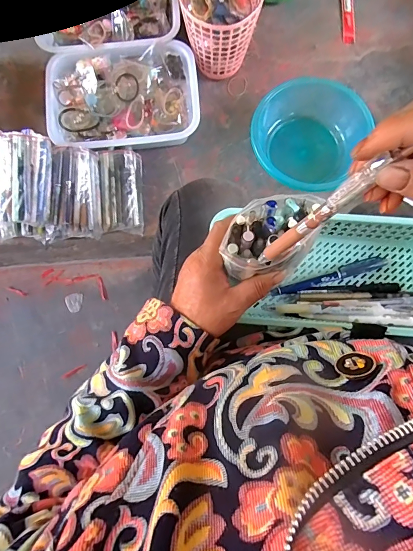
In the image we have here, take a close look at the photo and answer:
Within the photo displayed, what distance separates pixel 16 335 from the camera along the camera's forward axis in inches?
33.18

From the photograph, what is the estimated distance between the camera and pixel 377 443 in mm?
130

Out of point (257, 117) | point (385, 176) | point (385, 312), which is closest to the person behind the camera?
point (385, 176)

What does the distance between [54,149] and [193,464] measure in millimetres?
603

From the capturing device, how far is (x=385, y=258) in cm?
42.4

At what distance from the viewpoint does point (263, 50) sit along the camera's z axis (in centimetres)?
76.5

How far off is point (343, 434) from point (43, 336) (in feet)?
2.64

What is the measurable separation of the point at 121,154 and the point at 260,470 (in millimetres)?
626

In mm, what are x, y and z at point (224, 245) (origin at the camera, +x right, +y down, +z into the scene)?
(15, -25, 284)

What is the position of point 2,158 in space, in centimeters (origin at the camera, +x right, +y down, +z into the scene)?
(-33.5, -19.1, 56.9)

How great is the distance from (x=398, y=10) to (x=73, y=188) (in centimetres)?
84.1

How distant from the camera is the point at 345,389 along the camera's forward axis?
213 mm

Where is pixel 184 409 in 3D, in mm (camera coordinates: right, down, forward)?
(-14, 84, 218)

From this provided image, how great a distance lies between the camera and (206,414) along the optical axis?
0.21 m

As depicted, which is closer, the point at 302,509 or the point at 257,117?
the point at 302,509

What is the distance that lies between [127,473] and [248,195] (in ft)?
1.98

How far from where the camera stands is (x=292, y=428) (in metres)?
0.19

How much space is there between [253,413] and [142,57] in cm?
72.2

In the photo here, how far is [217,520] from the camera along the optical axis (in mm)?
161

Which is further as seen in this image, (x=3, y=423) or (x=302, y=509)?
(x=3, y=423)

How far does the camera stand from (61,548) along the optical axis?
6.34 inches

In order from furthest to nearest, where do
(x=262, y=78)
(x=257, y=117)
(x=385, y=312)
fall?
(x=262, y=78), (x=257, y=117), (x=385, y=312)

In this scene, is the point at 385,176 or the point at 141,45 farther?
the point at 141,45
